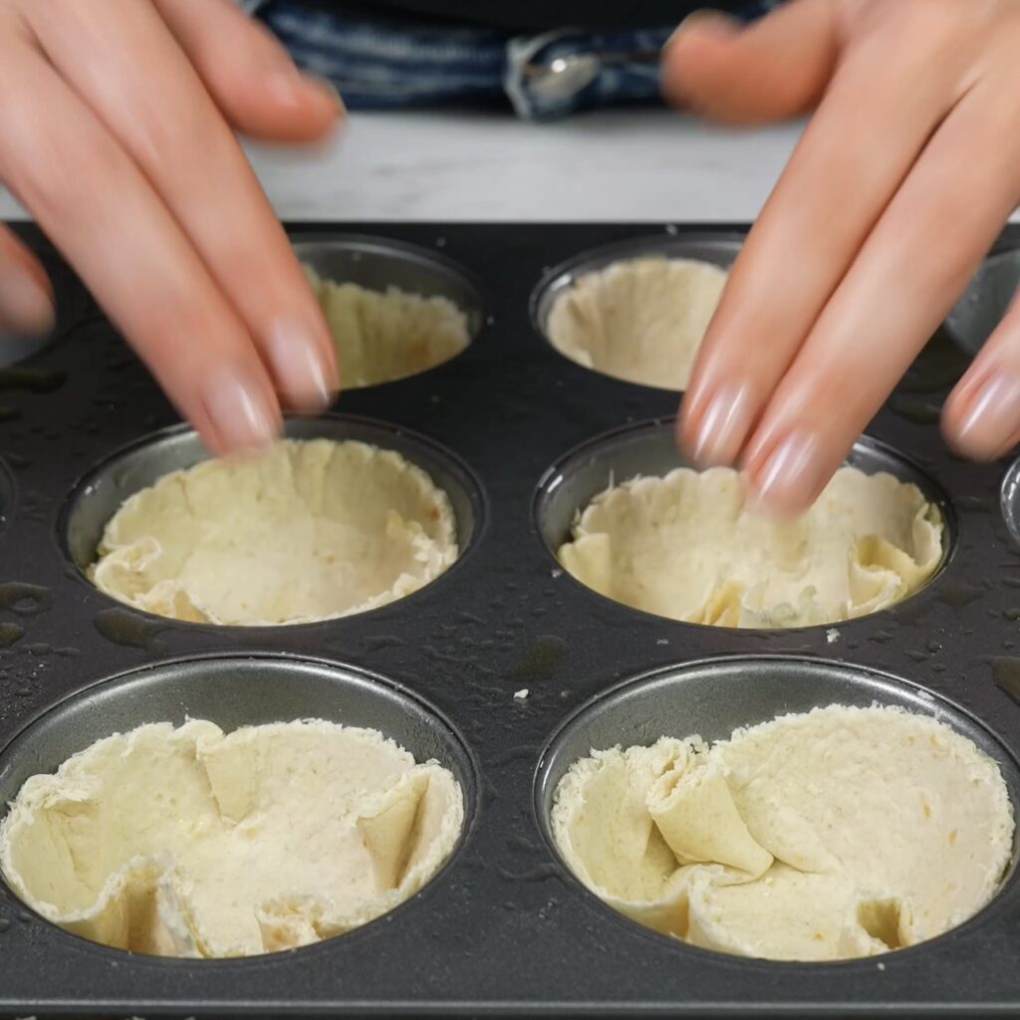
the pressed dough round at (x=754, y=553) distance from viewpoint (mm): 386
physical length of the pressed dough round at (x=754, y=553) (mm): 64
